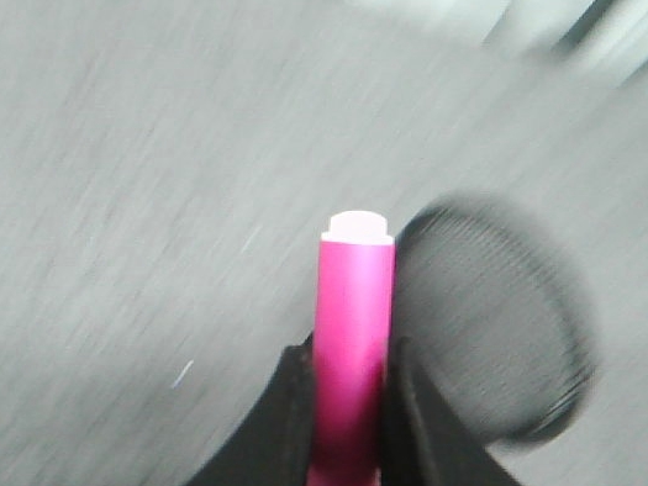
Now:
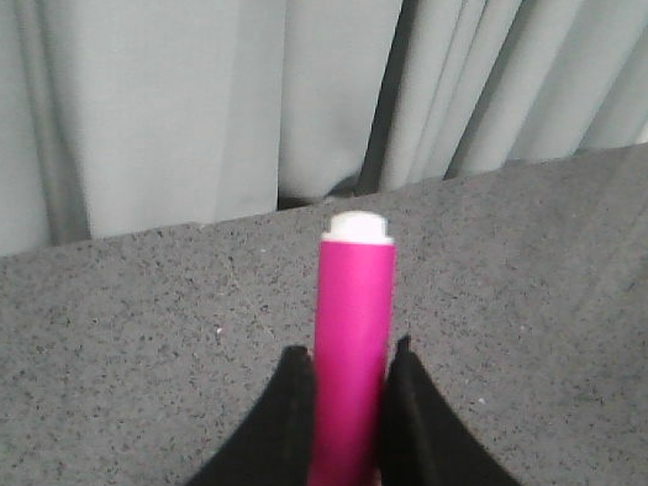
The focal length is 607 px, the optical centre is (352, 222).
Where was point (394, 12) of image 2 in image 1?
out of view
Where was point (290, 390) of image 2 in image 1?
on the gripper
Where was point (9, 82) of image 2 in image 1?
out of view
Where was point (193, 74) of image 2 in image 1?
out of view
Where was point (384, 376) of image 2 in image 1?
on the gripper
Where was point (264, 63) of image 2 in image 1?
out of view
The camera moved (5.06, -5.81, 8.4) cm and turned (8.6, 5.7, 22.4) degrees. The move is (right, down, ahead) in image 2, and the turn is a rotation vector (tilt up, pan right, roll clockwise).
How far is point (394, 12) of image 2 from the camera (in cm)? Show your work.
Same point in image 1: out of view, so can't triangulate
Depth ≈ 38.9 cm
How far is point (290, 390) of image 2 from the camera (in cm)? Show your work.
Same point in image 1: it moves with the camera, so can't triangulate
Depth ≈ 9.4 cm
